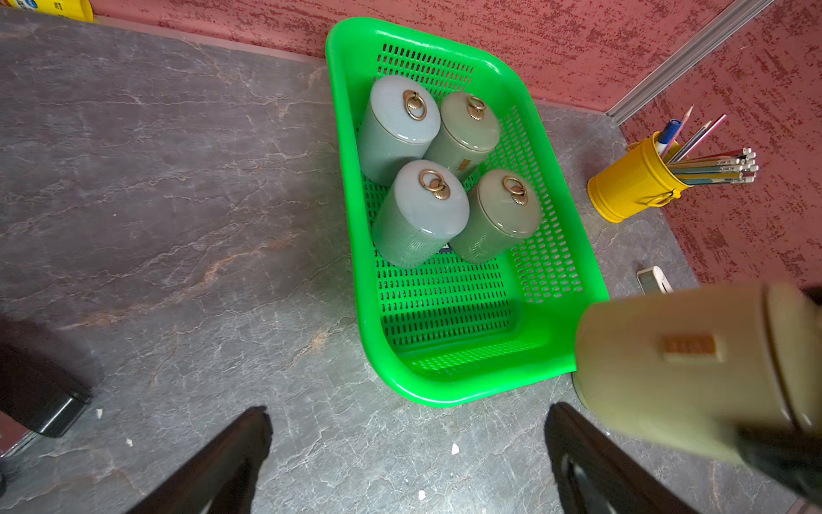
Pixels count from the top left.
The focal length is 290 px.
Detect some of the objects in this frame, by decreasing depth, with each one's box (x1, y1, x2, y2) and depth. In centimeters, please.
yellow container: [587, 133, 692, 223], 45.6 cm
blue pen: [655, 119, 682, 155], 44.8 cm
green plastic basket: [326, 18, 608, 407], 32.7 cm
gray canister: [424, 92, 500, 181], 32.4 cm
gray canister: [450, 169, 542, 264], 29.8 cm
gray canister: [357, 75, 441, 186], 28.8 cm
gray canister: [372, 160, 469, 268], 25.9 cm

